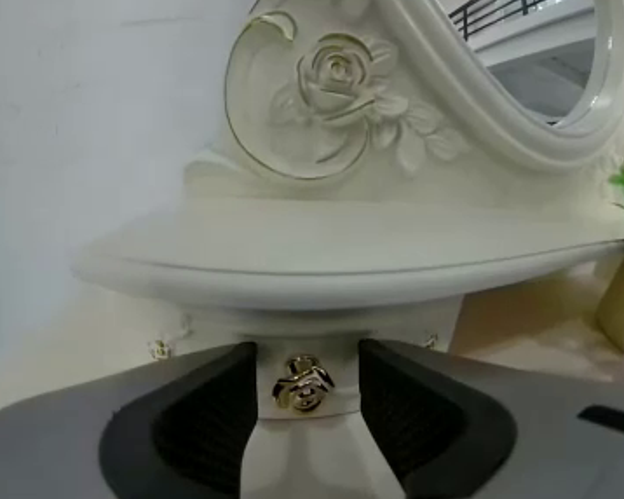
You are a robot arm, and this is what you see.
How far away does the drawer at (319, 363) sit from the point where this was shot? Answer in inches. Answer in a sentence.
Seen from the camera, the drawer at (319, 363) lies at a depth of 4.5in.

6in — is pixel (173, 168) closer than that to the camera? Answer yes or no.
No

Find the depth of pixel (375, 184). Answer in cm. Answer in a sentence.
Seen from the camera, pixel (375, 184) lies at a depth of 20.8cm.

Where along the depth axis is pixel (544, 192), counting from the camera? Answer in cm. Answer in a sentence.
The z-distance from the camera to pixel (544, 192) is 23.8cm.

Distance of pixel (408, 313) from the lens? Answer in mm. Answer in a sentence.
From where the picture was taken, pixel (408, 313) is about 119mm away.

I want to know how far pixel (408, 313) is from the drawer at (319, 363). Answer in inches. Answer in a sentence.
Taking depth into account, pixel (408, 313) and the drawer at (319, 363) are 1.8in apart.

